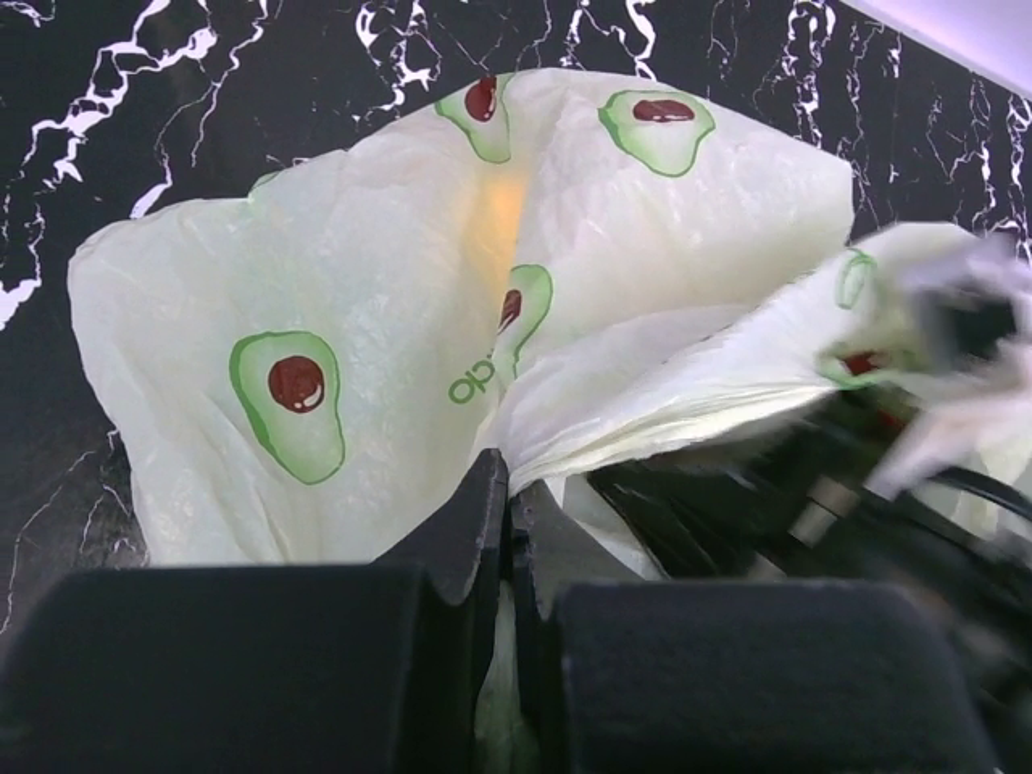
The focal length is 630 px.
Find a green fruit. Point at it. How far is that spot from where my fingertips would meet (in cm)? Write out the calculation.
Where the fingertips would meet: at (510, 474), depth ~ 14.9 cm
Green fruit: at (284, 374), depth ~ 30.4 cm
Ahead = object depth - fingertip depth = 30.4 - 14.9 = 15.5 cm
Right of the fingertips ~ -11.1 cm
Down from the fingertips ~ -2.8 cm
Straight-line distance = sqrt(ahead**2 + right**2 + down**2) = sqrt(15.5**2 + (-11.1)**2 + (-2.8)**2) = 19.3 cm
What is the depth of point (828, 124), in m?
0.451
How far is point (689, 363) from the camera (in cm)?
14.7
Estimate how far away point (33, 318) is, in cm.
27.8
